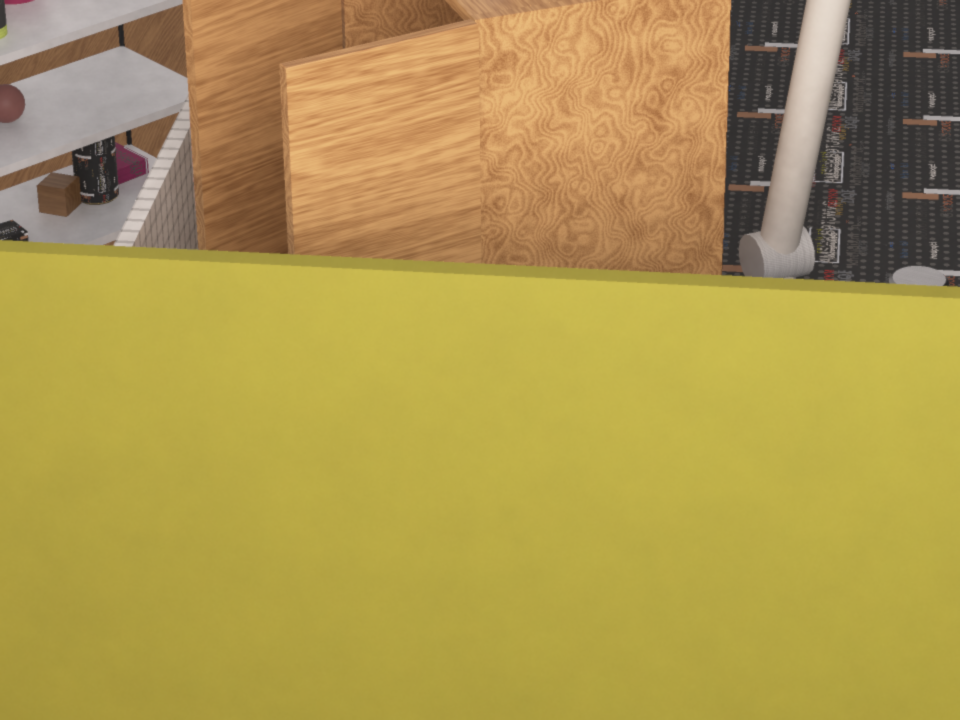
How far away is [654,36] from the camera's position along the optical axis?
9.492 ft

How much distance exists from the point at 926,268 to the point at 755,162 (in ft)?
1.816

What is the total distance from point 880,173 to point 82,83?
1331 millimetres

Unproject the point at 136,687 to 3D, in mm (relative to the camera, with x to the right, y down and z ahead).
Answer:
(-310, 295, 2729)

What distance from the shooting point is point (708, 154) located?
2.979m

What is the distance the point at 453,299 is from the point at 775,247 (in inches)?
35.37

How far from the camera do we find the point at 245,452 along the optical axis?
2590 millimetres

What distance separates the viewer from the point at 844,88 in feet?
13.278

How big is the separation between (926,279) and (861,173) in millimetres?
526

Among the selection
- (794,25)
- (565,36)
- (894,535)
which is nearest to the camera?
(894,535)

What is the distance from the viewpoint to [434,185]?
9.400 ft

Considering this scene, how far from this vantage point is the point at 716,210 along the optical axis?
3013 mm

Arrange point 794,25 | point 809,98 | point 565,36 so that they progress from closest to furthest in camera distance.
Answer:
point 565,36 < point 809,98 < point 794,25

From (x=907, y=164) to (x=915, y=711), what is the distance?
1339 mm

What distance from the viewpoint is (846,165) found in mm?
3844

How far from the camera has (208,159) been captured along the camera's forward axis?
3.166 meters

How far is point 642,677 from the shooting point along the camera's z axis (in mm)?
2655

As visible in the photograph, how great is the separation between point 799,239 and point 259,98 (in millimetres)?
615

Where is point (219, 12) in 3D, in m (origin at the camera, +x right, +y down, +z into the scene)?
(-0.267, -0.356, 3.103)

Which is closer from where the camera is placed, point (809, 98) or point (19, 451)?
point (19, 451)

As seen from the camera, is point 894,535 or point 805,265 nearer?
point 894,535

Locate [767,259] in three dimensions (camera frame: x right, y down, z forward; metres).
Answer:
(0.315, -0.110, 3.314)
